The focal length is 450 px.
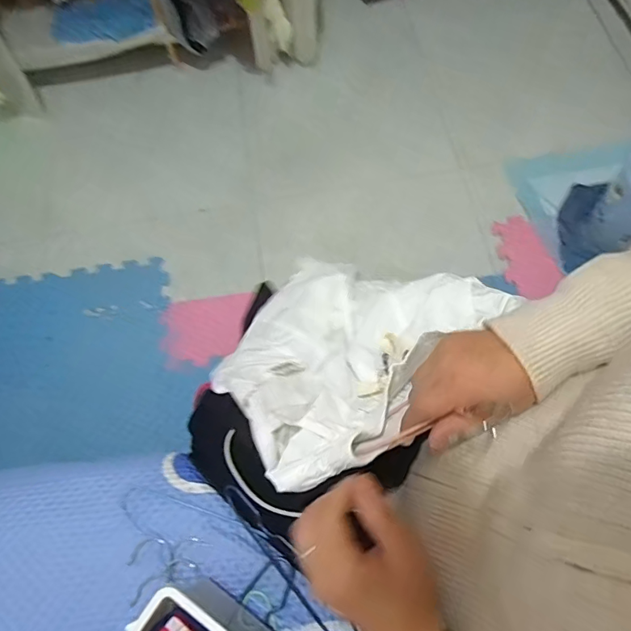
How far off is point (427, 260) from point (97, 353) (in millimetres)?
891

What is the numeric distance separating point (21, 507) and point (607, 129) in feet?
5.690

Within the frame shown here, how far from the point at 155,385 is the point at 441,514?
0.851 meters

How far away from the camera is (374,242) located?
1.267 meters

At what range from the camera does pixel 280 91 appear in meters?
1.437

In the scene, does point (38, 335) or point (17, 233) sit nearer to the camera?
point (38, 335)

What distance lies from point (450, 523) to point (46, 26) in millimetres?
1644

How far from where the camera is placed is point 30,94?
1.319 meters

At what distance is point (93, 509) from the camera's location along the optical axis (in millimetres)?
548

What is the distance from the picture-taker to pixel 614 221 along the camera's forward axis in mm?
1056

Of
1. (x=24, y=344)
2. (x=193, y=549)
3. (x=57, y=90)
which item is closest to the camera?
(x=193, y=549)

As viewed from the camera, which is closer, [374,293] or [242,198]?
[374,293]

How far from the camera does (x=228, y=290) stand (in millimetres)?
1153

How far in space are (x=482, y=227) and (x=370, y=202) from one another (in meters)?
0.326

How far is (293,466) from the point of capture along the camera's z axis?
15.18 inches

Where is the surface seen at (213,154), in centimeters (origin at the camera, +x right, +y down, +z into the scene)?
(-29.2, -46.2, 128.2)

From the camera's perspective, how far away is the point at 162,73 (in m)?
1.404

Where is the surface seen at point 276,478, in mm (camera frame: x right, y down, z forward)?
(-34, 141, 386)

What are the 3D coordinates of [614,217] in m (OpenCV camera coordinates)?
(0.702, -0.230, 1.050)

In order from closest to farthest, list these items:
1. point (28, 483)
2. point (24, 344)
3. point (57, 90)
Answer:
1. point (28, 483)
2. point (24, 344)
3. point (57, 90)

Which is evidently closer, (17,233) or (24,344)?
(24,344)

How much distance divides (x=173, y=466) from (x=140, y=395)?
525mm

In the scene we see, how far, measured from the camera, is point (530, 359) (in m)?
0.324
